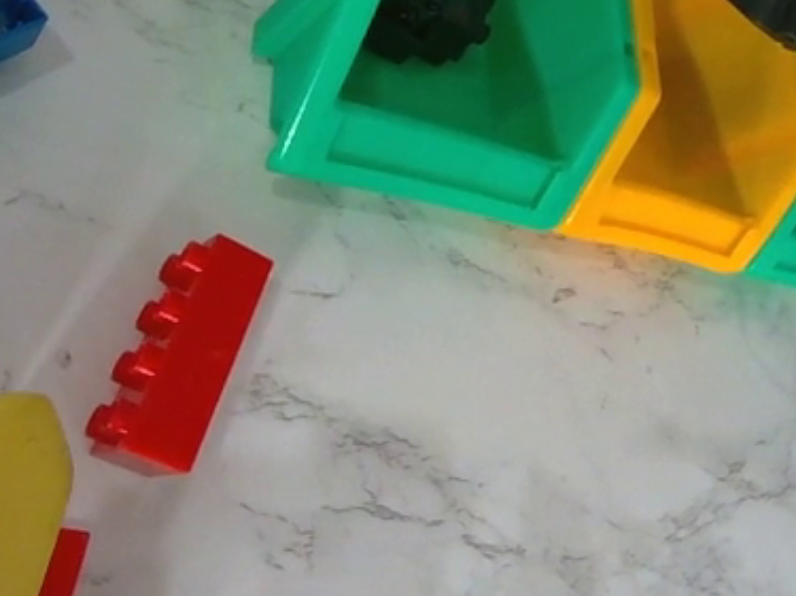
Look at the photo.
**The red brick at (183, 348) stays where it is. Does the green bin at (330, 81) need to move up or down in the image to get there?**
Down.

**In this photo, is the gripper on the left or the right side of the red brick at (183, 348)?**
Right.

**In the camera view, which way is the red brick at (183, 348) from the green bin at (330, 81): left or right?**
Left.

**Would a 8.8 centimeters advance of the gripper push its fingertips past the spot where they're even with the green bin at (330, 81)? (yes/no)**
No.

